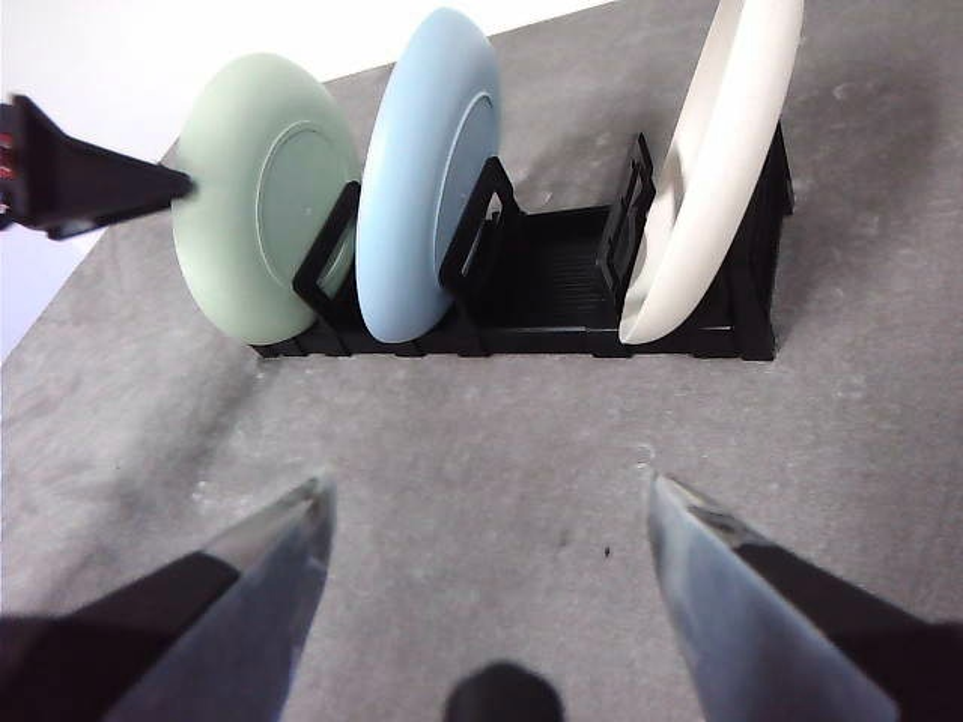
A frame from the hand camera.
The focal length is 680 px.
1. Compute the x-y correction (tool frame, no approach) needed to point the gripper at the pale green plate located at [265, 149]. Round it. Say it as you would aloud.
Left: fourteen centimetres, up: four centimetres
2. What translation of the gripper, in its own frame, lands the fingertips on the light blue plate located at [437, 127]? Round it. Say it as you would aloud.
Left: three centimetres, up: six centimetres, forward: twenty-four centimetres
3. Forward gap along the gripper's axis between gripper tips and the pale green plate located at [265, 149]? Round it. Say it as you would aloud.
Thirty-two centimetres
